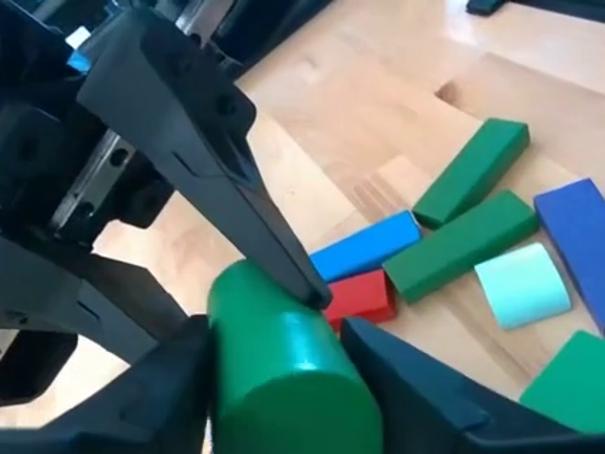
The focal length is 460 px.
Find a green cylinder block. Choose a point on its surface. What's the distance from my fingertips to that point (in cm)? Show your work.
Where the fingertips would meet: at (282, 340), depth: about 11.0 cm
Green cylinder block: at (298, 416), depth: about 7.7 cm
Forward = object depth - fingertip depth = 7.7 - 11.0 = -3.3 cm
Right of the fingertips: about 0.0 cm
Down from the fingertips: about 0.7 cm
Total distance = sqrt(forward^2 + right^2 + down^2) = sqrt((-3.3)^2 + 0.0^2 + 0.7^2) = 3.4 cm
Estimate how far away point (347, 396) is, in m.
0.076
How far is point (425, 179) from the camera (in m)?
0.287
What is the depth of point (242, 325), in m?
0.095
